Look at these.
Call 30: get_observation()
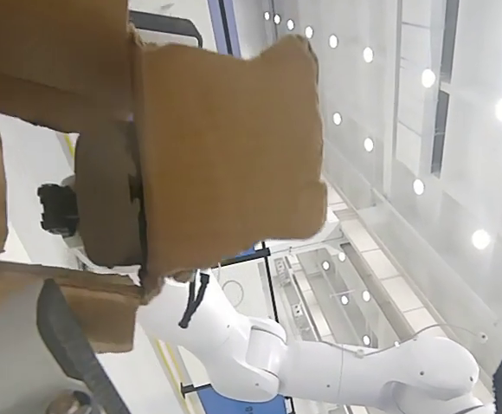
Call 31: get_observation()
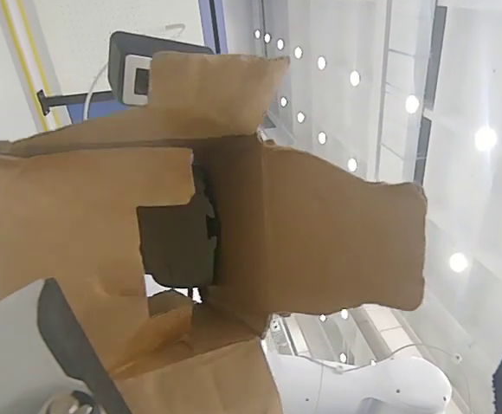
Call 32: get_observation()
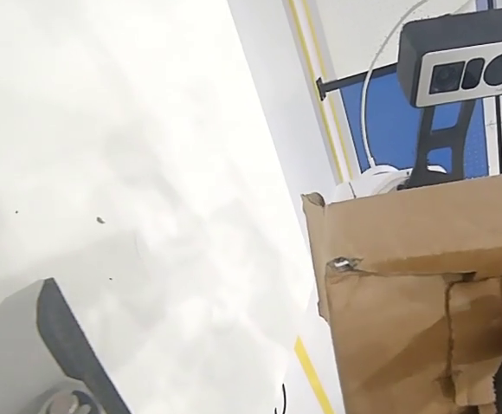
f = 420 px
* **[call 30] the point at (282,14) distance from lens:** 8.06m
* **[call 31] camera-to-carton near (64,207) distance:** 0.13m
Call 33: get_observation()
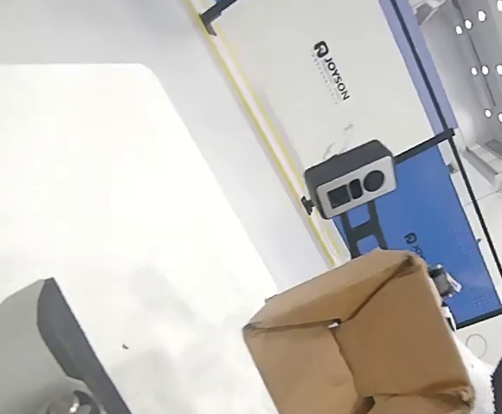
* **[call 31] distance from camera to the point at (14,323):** 0.09m
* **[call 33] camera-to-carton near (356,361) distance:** 0.18m
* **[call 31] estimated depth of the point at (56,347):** 0.09m
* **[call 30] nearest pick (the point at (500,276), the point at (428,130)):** the point at (500,276)
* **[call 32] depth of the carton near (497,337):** 0.11m
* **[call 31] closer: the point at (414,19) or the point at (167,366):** the point at (167,366)
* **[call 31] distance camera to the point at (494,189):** 4.57m
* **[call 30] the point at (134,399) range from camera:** 2.69m
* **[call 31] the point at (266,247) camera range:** 0.15m
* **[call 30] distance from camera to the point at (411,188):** 6.27m
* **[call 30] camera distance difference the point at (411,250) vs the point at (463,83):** 1.29m
